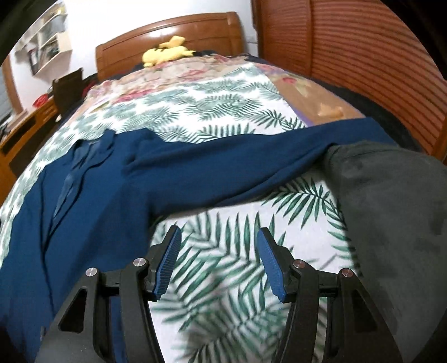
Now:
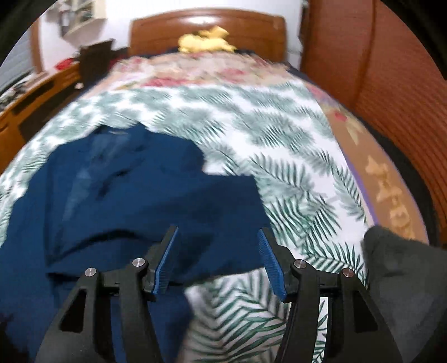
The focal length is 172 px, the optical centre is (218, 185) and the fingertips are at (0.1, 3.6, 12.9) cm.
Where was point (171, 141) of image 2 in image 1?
[132, 134]
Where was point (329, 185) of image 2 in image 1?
[276, 133]
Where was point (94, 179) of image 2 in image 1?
[74, 177]
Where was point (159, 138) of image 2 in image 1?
[123, 134]
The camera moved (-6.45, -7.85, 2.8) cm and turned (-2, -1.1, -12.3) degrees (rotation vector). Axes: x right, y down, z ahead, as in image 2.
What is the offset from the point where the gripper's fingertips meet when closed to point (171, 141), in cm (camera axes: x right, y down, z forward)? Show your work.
Match in image 1: (132, 134)
Lens distortion: too large to triangulate
Depth by eye: about 30.1 cm
Right of the camera: about -8.5 cm
Down from the camera: about -8.0 cm
From the fingertips = (right, down, depth) - fingertips = (-8.5, -8.0, 30.1) - (0.1, 3.6, 12.9) = (-8.6, -11.6, 17.2) cm
Between the fingers? no
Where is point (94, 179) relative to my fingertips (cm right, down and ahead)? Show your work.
Match in image 1: (74, 177)
Lens distortion: too large to triangulate
Depth by eye: about 25.3 cm
Right of the camera: about -22.5 cm
Down from the camera: about -1.1 cm
From the fingertips = (right, down, depth) - fingertips = (-22.5, -1.1, 25.3) - (0.1, 3.6, 12.9) = (-22.6, -4.7, 12.4) cm
Between the fingers? no
